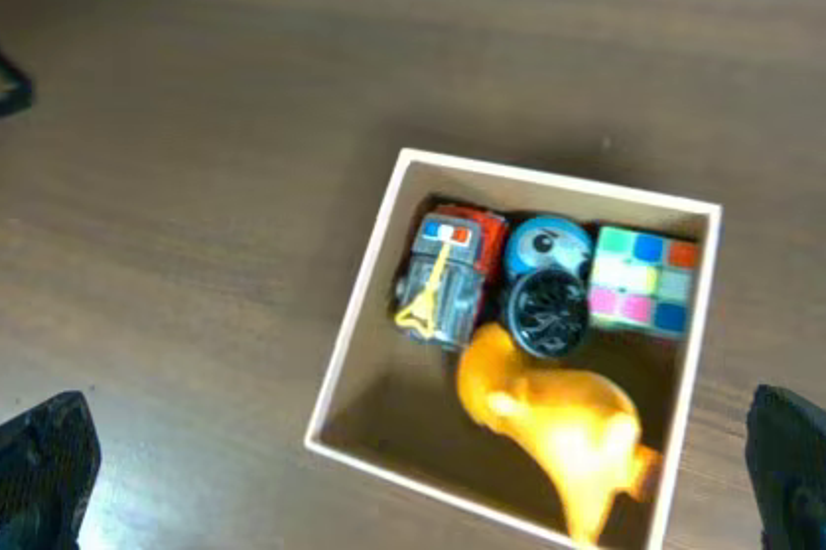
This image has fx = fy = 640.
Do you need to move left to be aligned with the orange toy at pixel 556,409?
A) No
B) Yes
A)
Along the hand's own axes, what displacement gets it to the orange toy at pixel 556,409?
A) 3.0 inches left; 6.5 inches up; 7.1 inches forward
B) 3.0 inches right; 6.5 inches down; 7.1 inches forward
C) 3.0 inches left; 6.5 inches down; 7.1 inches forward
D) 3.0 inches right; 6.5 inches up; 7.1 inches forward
B)
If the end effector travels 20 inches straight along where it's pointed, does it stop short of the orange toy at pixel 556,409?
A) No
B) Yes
A)
